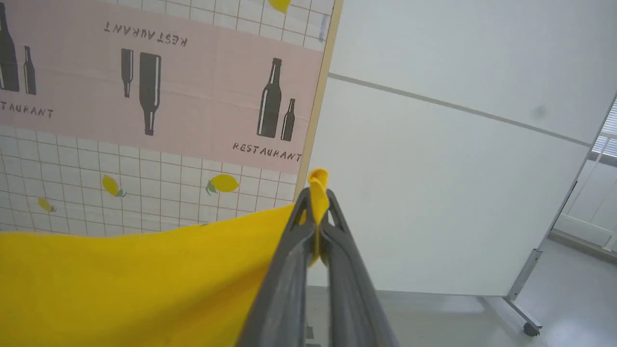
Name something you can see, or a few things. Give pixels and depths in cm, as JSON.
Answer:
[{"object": "white wall panel", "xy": [458, 168], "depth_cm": 85.3}, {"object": "caster", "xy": [530, 329], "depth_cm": 99.2}]

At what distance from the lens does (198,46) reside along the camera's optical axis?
52.7 centimetres

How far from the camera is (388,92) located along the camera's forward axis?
73.5cm

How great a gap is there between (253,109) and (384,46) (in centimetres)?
42.5

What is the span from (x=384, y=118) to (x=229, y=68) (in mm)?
485

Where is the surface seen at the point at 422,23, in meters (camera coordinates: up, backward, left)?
(0.429, -0.674, -0.331)

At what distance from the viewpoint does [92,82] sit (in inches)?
20.37

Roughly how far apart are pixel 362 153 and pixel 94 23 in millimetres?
759

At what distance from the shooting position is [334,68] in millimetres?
683

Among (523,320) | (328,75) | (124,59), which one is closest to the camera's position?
(124,59)

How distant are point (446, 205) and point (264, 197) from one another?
27.31 inches

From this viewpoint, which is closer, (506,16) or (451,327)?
(506,16)

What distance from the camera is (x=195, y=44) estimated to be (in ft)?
1.723

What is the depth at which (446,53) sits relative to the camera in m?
0.709

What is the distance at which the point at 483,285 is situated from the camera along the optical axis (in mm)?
1064

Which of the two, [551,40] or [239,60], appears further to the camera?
[551,40]

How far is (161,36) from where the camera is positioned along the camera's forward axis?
51.1cm

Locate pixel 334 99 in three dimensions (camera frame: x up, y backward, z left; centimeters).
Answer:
(22.2, -71.9, -7.8)
